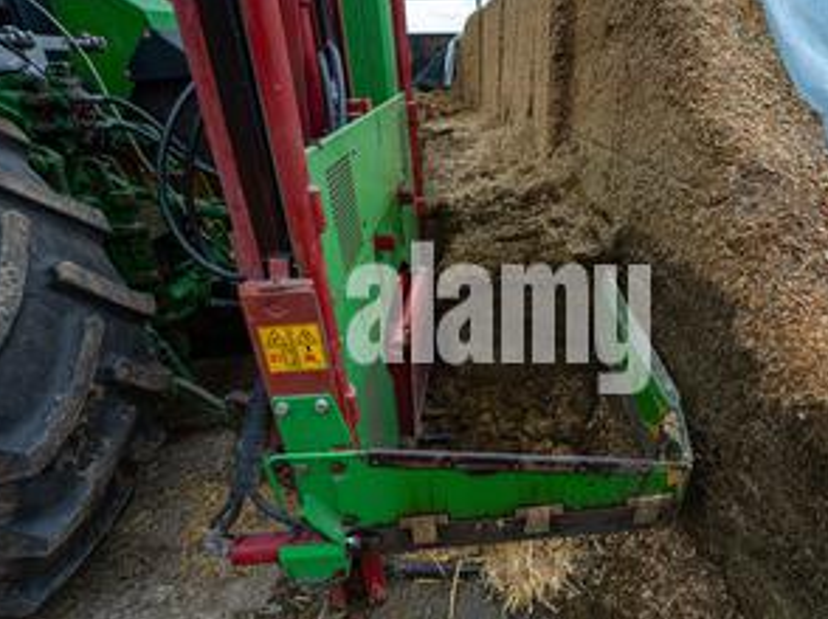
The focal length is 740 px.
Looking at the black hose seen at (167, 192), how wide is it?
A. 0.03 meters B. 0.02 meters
A. 0.03 meters
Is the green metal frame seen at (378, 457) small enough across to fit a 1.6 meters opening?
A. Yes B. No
A. Yes
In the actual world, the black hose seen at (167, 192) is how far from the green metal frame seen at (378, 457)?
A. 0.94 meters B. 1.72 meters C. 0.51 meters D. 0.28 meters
A. 0.94 meters
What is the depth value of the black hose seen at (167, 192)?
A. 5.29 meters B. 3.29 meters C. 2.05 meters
C. 2.05 meters
